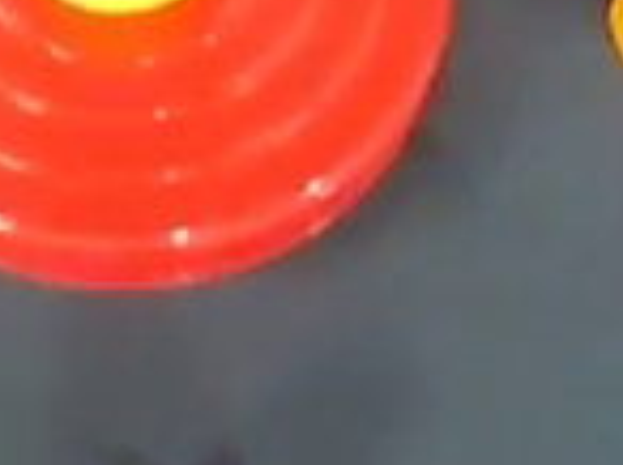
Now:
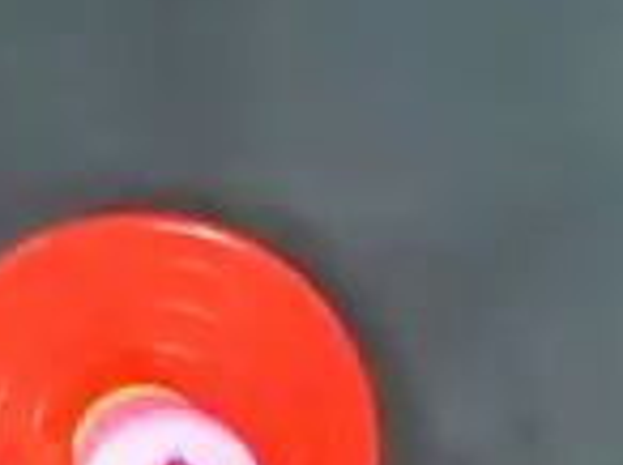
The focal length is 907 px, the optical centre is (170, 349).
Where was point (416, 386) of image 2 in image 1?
out of view
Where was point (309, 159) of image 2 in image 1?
out of view
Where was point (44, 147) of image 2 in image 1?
out of view
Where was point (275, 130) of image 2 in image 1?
out of view
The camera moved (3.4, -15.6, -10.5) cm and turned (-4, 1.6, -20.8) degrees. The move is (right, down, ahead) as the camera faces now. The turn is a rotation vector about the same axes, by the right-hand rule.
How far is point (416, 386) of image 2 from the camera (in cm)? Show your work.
In image 1: out of view, so can't triangulate
Depth by eye ≈ 33.7 cm
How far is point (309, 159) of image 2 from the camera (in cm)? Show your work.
In image 1: out of view, so can't triangulate
Depth by eye ≈ 33.7 cm
